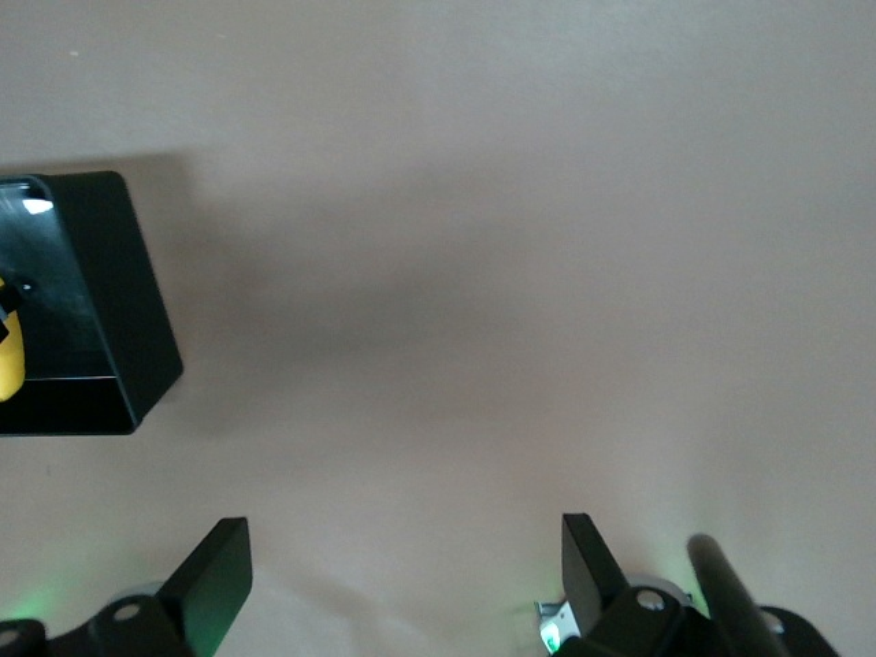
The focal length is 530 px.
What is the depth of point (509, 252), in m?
0.486
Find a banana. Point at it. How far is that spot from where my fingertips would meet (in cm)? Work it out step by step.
Where the fingertips would meet: at (406, 523), depth ≈ 16.4 cm
Banana: at (14, 345), depth ≈ 52.8 cm
Forward = object depth - fingertip depth = 52.8 - 16.4 = 36.4 cm
Right of the fingertips ≈ -41.9 cm
Down from the fingertips ≈ -4.5 cm
Distance = sqrt(forward^2 + right^2 + down^2) = sqrt(36.4^2 + (-41.9)^2 + (-4.5)^2) = 55.7 cm
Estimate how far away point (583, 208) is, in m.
0.463
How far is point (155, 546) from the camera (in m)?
0.699
